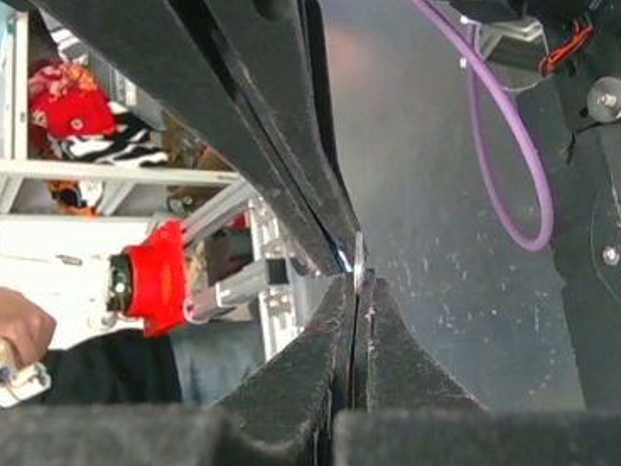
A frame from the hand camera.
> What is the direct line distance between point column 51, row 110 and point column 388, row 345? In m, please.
About 2.028 metres.
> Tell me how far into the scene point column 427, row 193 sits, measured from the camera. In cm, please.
About 57.0 centimetres.
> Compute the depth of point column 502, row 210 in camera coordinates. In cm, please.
About 48.5 centimetres.
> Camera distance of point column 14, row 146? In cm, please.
About 191.9 centimetres.
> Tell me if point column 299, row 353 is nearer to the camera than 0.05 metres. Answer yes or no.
No.
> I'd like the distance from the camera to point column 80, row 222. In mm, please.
About 2270 millimetres.
